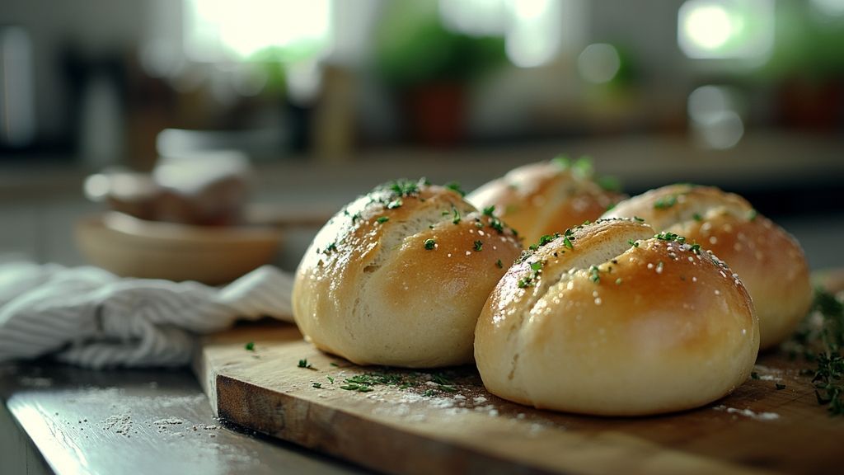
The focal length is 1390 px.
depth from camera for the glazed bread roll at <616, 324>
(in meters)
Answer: about 0.564 m
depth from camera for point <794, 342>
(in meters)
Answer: about 0.724 m
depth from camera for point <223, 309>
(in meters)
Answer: about 0.740 m
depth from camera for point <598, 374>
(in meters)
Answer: about 0.561 m
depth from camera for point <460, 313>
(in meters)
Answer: about 0.638 m
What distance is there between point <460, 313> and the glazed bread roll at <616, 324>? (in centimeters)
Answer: about 9.7 cm
